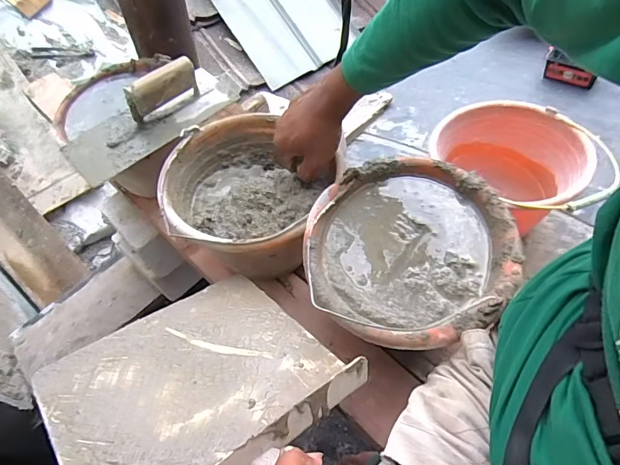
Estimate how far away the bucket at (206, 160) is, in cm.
62.4
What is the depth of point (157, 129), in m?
0.571
